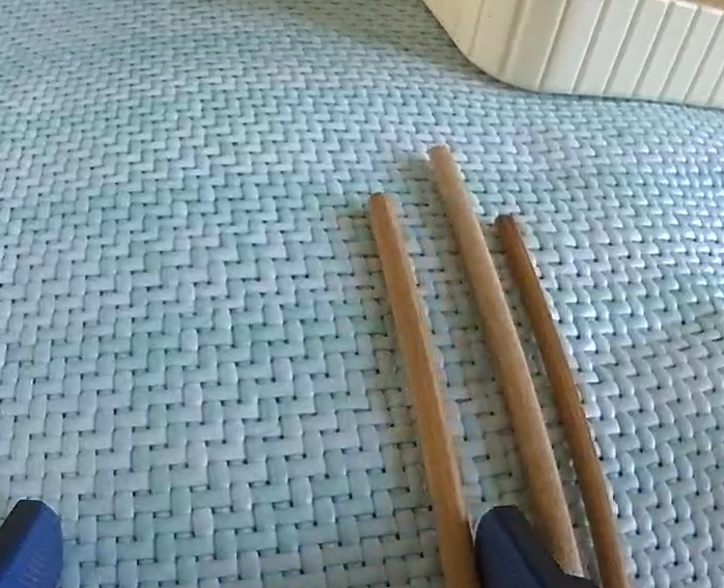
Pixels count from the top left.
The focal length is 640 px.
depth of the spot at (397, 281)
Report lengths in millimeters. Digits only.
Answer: 156
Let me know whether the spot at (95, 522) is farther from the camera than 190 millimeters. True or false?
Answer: false
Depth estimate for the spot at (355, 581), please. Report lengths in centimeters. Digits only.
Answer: 11
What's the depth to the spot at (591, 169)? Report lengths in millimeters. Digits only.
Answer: 200
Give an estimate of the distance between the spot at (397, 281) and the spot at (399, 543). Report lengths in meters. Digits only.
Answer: 0.06
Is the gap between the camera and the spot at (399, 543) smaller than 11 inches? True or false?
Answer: true
